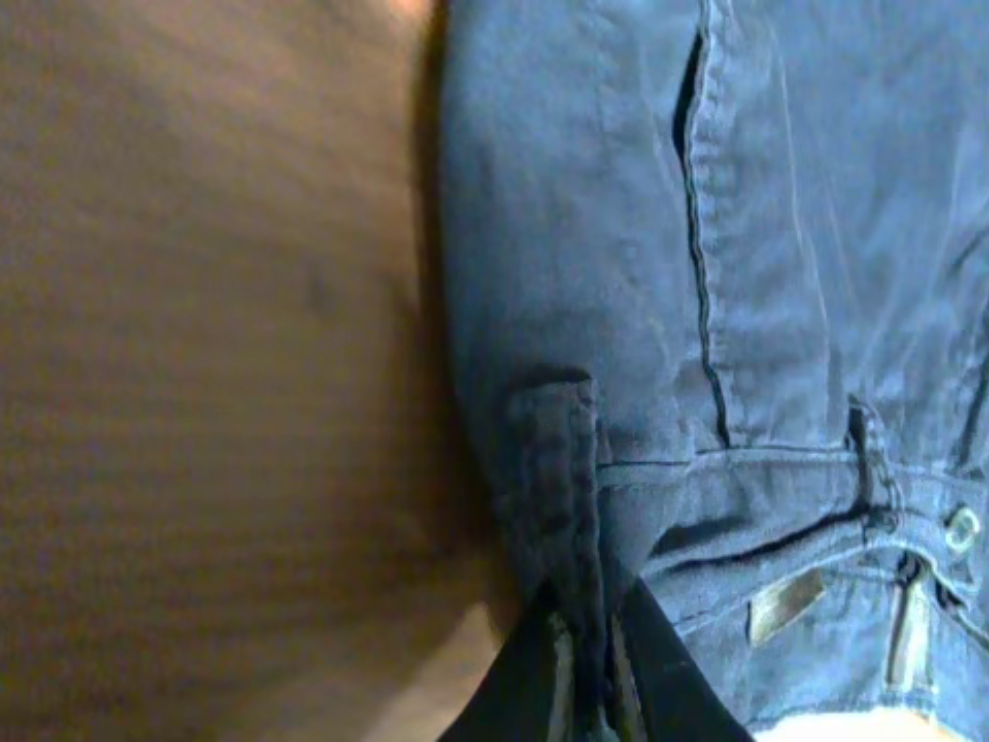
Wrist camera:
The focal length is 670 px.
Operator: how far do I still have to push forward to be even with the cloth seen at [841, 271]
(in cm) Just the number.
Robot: 11.0
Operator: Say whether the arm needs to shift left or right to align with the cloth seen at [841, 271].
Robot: right
